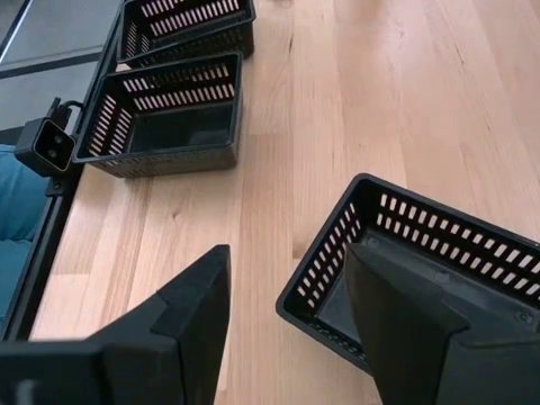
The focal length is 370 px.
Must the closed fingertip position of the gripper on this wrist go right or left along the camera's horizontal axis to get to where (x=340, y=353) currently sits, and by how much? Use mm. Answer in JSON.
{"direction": "right", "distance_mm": 33}

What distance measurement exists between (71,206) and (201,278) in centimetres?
36.3

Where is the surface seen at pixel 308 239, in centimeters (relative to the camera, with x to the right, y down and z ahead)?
(3.2, 3.0, 30.4)

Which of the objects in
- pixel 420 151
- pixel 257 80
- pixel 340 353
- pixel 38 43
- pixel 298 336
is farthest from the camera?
pixel 38 43

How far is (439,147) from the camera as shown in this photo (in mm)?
318

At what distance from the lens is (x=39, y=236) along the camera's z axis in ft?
1.192

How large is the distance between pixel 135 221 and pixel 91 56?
230.2 cm

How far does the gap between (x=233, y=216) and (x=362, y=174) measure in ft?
0.415

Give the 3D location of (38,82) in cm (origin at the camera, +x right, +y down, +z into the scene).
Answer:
(-143.1, -74.1, 219.9)

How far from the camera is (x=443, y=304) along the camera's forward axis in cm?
7.1

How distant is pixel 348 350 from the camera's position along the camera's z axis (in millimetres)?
216

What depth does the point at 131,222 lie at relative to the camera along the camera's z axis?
1.151 ft

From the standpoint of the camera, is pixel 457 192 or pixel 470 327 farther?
pixel 457 192

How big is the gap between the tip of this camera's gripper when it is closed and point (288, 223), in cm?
20.6

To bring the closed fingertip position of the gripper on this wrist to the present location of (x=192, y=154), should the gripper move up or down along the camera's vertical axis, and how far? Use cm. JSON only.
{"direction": "up", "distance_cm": 6.1}

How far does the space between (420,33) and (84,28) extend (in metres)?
2.614

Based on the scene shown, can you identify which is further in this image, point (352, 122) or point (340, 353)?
point (352, 122)

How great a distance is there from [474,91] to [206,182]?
26.3 cm

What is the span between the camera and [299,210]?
318 millimetres

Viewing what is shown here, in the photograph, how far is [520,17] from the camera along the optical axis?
366 mm

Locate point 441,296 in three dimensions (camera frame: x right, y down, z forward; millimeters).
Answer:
(35, 19, 75)

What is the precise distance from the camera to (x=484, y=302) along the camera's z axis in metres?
0.253

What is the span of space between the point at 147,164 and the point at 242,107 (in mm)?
108

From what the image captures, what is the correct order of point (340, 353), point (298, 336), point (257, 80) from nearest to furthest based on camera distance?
1. point (340, 353)
2. point (298, 336)
3. point (257, 80)

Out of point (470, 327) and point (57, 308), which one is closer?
point (470, 327)

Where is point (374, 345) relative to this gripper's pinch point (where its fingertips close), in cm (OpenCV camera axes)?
(1.8, 1.6, -2.1)

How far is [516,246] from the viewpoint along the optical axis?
0.713ft
